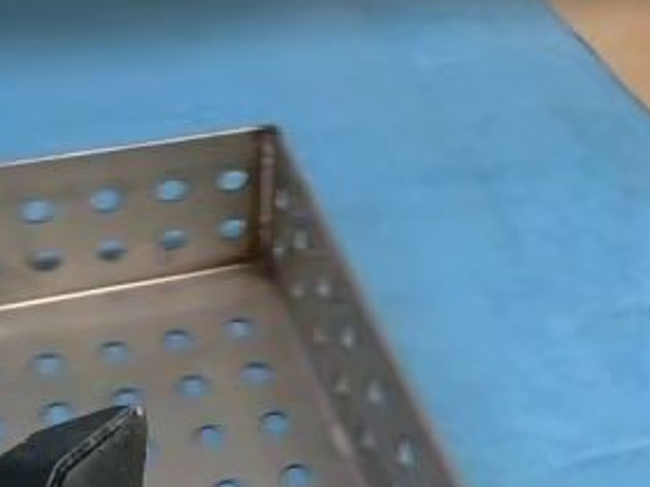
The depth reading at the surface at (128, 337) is 212 millimeters.
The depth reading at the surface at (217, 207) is 224 millimeters.
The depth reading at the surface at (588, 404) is 204 millimeters.
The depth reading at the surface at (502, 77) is 317 millimeters.
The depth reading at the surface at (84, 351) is 207 millimeters.
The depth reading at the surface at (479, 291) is 229 millimeters.
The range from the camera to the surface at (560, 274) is 236 millimeters.
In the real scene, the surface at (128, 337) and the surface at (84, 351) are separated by 11 millimeters, point to point.
